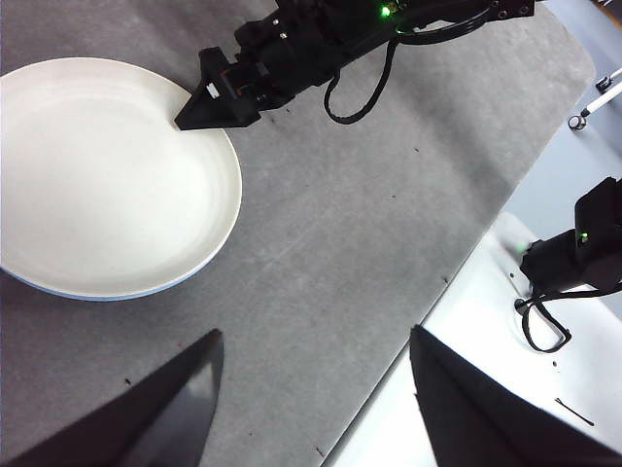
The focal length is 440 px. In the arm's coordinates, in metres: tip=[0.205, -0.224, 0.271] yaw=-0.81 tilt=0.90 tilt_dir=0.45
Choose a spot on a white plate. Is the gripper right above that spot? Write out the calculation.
White plate: pixel (98, 186)
Where the gripper would land: (201, 420)
Error right in the image ≈ -0.100 m
Error up in the image ≈ 0.157 m
Image right, in the arm's axes = (cos(yaw), sin(yaw)) = (cos(-0.81), sin(-0.81)) = (0.689, -0.724)
Image up, in the arm's axes = (-sin(yaw), cos(yaw)) = (0.724, 0.689)
Move = error right × image right + error up × image up = -0.100 × (0.689, -0.724) + 0.157 × (0.724, 0.689) = (0.045, 0.181) m
Goal = tip + move = (0.205, -0.224) + (0.045, 0.181) = (0.250, -0.043) m
Distance to move = √(0.045² + 0.181²) = 0.187 m
Lined up (within 0.02 m)? 0.187 ≥ 0.02, so no
